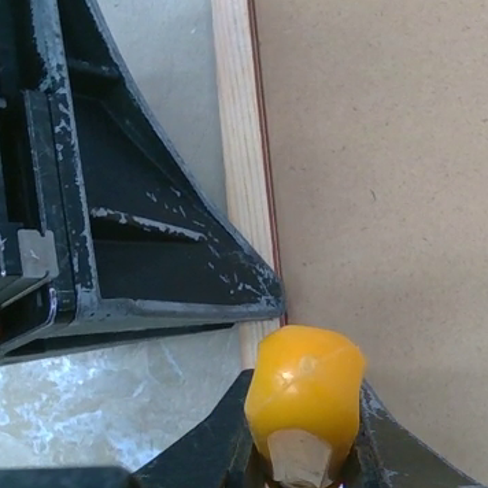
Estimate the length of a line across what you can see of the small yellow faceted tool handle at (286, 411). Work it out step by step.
Physical size ~ 1.8 cm
Endpoints: (245, 402), (357, 428)
Size in pixels = sqrt((357 - 245)**2 + (428 - 402)**2) = 115 px
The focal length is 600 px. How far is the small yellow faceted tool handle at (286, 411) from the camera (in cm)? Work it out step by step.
Depth = focal length * physical size / size in pixels = 600 * 1.8 / 115 = 9.4 cm
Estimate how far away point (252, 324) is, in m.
0.21
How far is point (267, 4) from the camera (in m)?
0.22
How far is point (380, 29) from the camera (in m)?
0.22
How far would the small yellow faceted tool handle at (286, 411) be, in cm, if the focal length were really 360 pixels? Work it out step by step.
Depth = focal length * physical size / size in pixels = 360 * 1.8 / 115 = 5.6 cm
